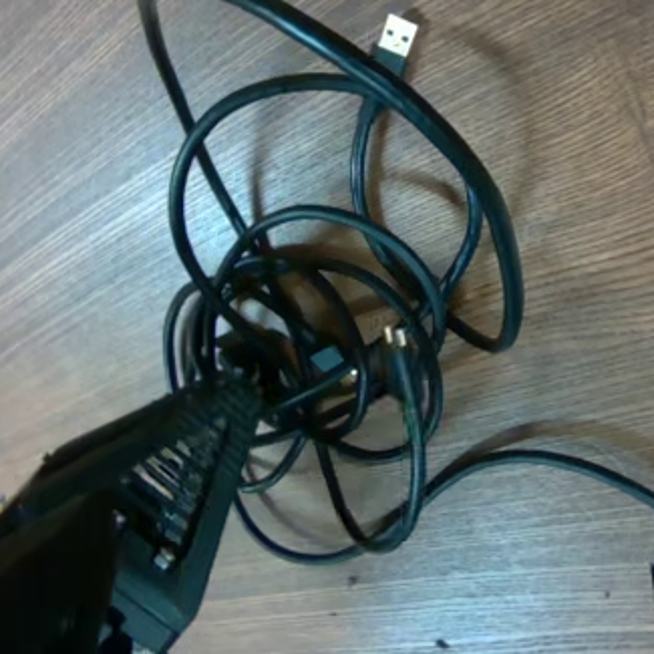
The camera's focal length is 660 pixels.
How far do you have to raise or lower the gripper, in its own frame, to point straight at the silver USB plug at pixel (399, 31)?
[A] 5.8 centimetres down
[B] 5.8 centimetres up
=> B
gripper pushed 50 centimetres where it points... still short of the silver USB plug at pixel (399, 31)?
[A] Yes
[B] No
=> B
